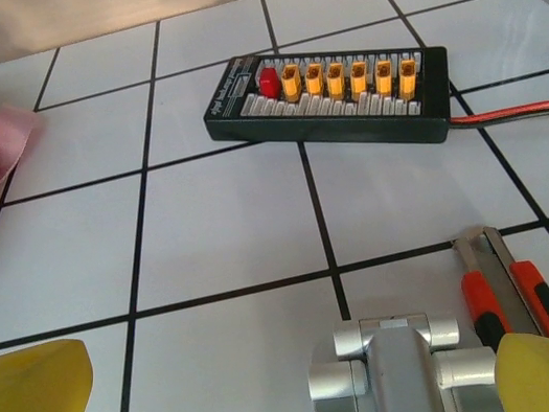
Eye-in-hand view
From the lens, the black gadget at (328,93) is about 25cm away.
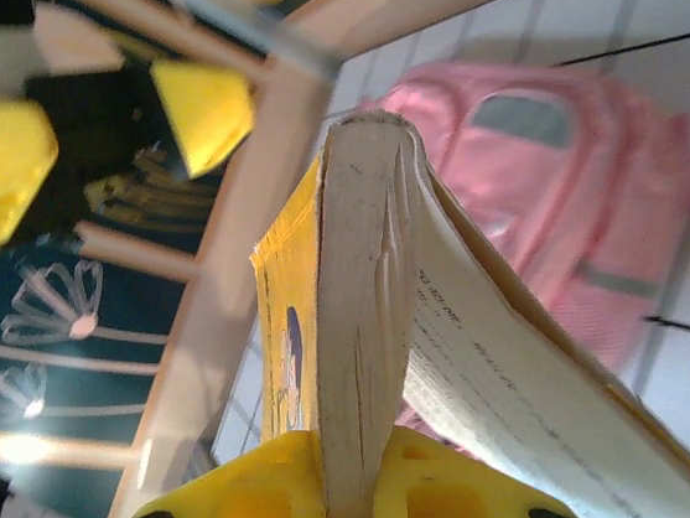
From the lens, the pages at (361,347) is about 7cm away.
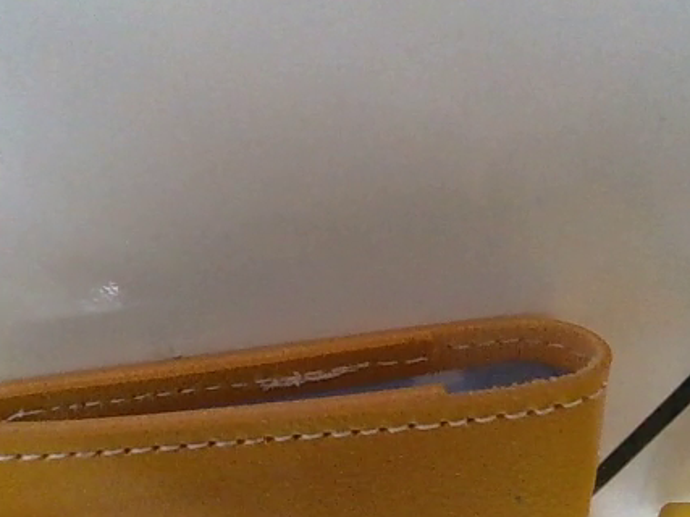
From the lens, the spot at pixel (155,47) is about 6cm away.
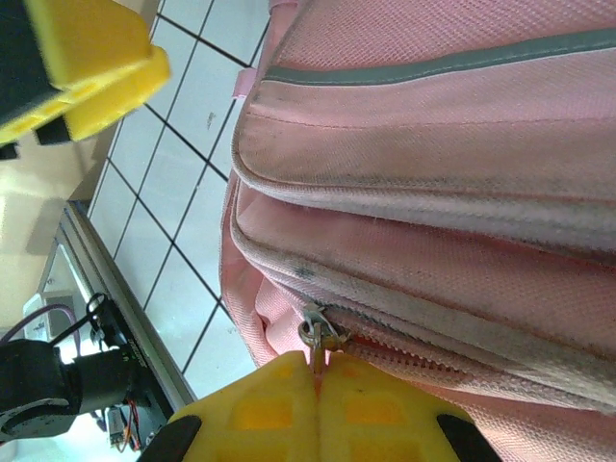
From the lens, the spot at pixel (578,355) is about 8cm away.
